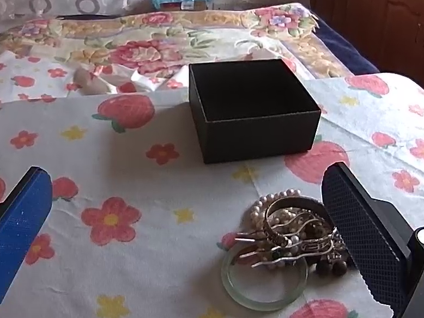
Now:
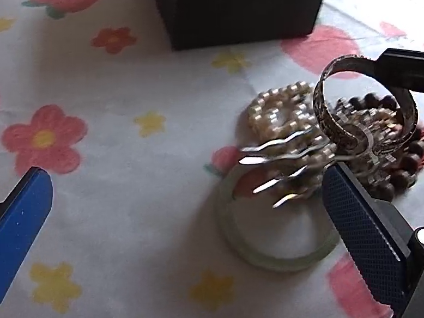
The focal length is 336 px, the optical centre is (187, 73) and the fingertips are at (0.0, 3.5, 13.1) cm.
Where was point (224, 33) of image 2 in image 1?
[242, 152]
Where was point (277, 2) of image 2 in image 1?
[282, 130]
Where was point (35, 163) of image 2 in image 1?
[104, 235]
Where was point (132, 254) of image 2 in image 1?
[164, 293]
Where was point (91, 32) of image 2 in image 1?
[145, 146]
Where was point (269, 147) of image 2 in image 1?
[258, 234]
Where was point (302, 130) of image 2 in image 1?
[282, 224]
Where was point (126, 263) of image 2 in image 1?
[160, 299]
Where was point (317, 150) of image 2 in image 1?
[291, 236]
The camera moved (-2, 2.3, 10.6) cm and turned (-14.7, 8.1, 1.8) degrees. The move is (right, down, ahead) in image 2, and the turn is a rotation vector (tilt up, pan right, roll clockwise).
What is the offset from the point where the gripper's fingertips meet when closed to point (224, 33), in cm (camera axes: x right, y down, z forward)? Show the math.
Match in image 1: (242, 152)
Lens distortion: too large to triangulate
Estimated depth ≈ 25.5 cm
Right of the camera = (x − centre x) × depth / focal length = (224 − 187) × 25.5 / 336 = 2.8 cm
Down from the camera = (y − centre y) × depth / focal length = (33 − 73) × 25.5 / 336 = -3.0 cm
From the fingertips = (right, down, depth) − fingertips = (2.8, -3.0, 25.5) − (0.0, 3.5, 13.1) = (2.8, -6.5, 12.4) cm
Would the fingertips close on that exact spot? no
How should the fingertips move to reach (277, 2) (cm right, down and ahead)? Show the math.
Match in image 1: (282, 130)
Lens distortion: small
Without the rotation = (282, 130) rotated by (14.7, -8.1, -1.8) degrees = (232, 41)
Shift in x = 232 − 277 = -45 px
Pixels from centre = 232 − 187 = 45 px
Depth = (focal length × move right − pixels from centre × move ahead) / shift = (336 × (-2) − 45 × 10.6) / (-45) = (-672 − 477) / (-45) = -1149 / (-45) = 25.5 cm
Right of the camera ≈ 7.1 cm
Down from the camera ≈ -5.7 cm
From the fingertips = (right, down, depth) − fingertips = (7.1, -5.7, 25.5) − (0.0, 3.5, 13.1) = (7.1, -9.2, 12.4) cm
Would the fingertips close on that exact spot? no
